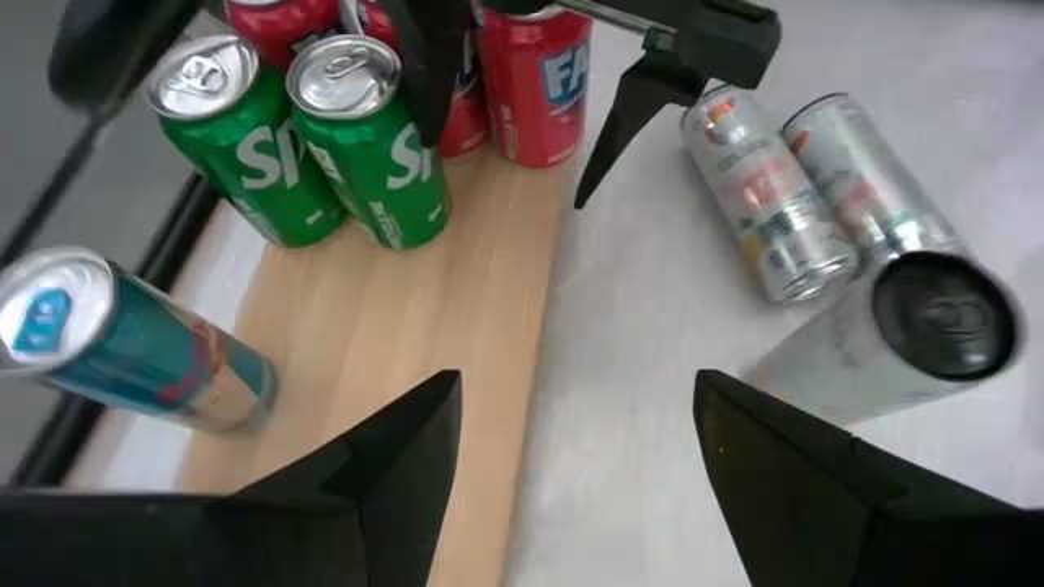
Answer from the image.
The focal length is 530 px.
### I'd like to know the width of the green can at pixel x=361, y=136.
approximately 54 millimeters

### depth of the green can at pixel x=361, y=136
approximately 247 millimeters

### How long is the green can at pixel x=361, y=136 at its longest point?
approximately 123 millimeters

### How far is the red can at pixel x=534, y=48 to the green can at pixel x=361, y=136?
approximately 100 millimeters

